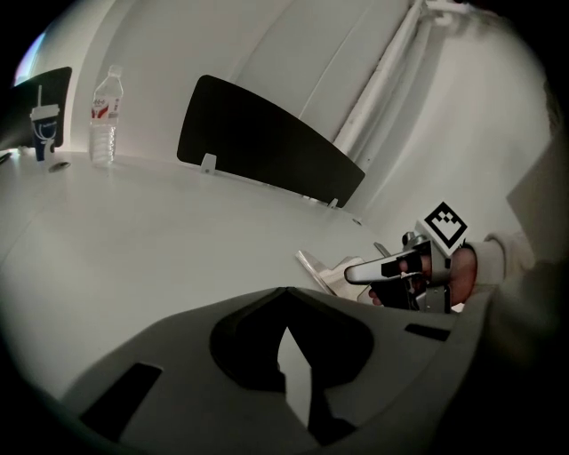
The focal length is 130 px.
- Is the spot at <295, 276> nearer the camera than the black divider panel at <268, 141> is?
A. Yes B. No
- A
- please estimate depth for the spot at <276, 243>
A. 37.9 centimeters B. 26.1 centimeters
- B
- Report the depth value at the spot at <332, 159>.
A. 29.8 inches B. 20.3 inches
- B
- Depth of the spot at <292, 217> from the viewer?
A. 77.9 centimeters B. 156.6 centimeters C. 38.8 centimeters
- C
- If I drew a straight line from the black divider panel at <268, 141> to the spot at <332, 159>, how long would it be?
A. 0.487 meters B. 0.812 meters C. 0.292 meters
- C
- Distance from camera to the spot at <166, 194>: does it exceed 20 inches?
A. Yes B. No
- B
